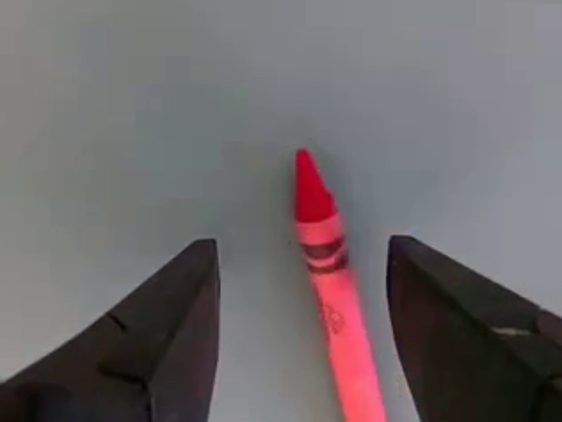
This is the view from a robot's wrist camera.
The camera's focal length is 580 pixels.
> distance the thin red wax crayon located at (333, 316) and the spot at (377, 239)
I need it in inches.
~0.7 in.
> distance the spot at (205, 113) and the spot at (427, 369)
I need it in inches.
~2.3 in.
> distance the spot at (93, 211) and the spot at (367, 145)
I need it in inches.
~2.1 in.
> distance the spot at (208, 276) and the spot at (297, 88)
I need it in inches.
~1.6 in.
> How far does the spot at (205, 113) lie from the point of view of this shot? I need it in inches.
~4.2 in.
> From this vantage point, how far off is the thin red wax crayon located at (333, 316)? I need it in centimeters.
~11.9 cm.
